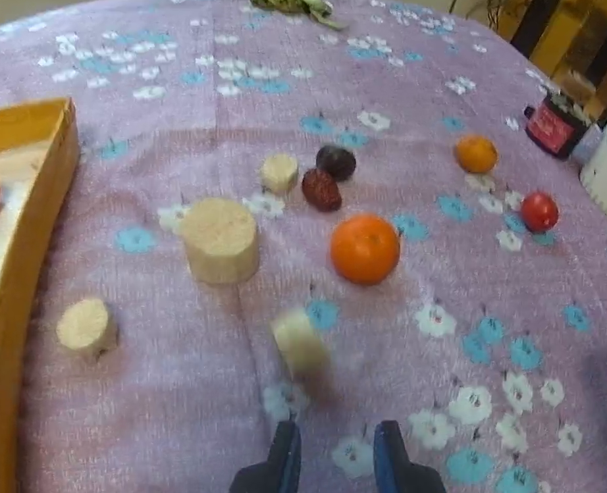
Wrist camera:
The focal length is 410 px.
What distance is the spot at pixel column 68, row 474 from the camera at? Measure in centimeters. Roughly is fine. Looks like 13 centimeters.
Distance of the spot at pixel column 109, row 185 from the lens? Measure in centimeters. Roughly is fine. Estimated at 23 centimeters.
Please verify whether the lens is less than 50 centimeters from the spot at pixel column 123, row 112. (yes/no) Yes
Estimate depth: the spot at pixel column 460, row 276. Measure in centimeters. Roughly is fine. The depth is 23 centimeters.
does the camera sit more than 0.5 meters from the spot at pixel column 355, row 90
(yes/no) No
